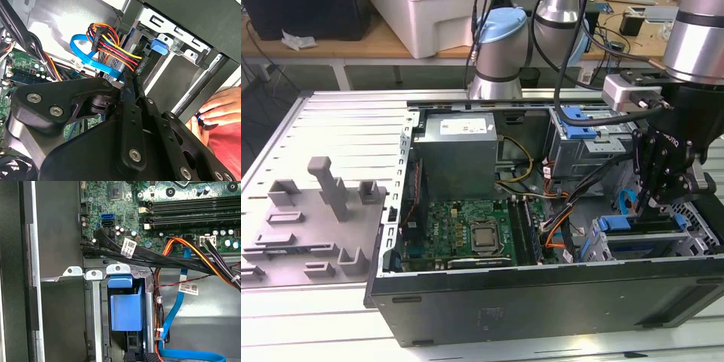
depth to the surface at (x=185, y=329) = 310 mm.
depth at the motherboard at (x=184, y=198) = 287 mm.
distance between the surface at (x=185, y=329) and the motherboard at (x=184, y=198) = 174 mm.
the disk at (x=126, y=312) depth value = 162 mm.
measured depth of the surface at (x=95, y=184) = 309 mm.
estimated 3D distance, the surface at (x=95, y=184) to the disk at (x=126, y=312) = 211 mm.
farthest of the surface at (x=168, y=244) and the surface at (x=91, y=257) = The surface at (x=91, y=257).
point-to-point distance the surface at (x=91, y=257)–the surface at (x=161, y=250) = 97 mm.
